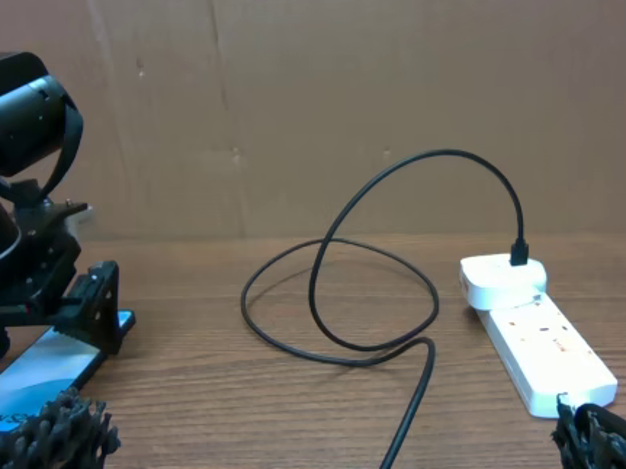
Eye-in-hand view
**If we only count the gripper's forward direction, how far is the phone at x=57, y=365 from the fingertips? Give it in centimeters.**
24.8 centimeters

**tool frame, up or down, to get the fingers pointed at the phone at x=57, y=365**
down

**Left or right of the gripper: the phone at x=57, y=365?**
left

